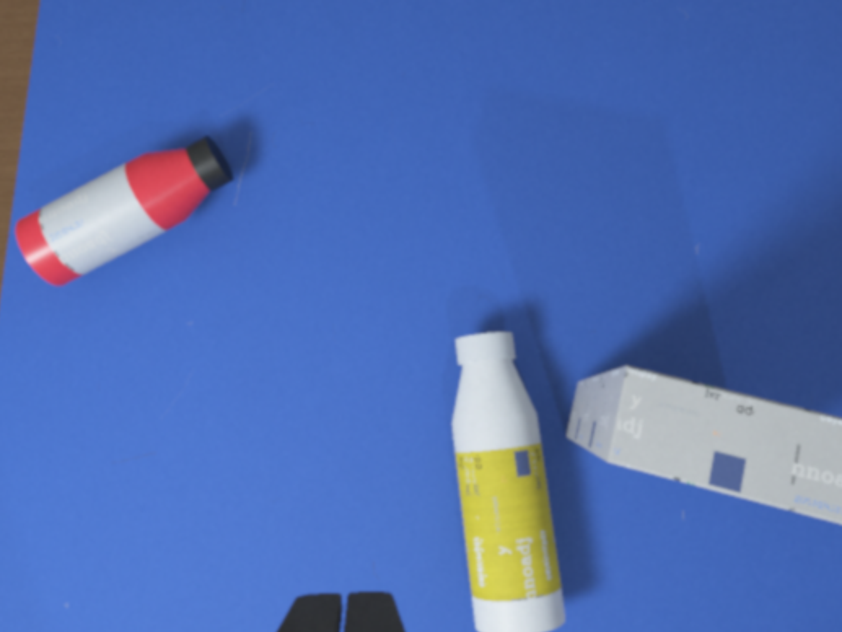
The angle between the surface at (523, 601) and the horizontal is 9 deg.
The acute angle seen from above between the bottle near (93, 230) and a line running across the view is 27 deg.
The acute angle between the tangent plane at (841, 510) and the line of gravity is 89 deg.
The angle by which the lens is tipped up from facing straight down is 9 deg.
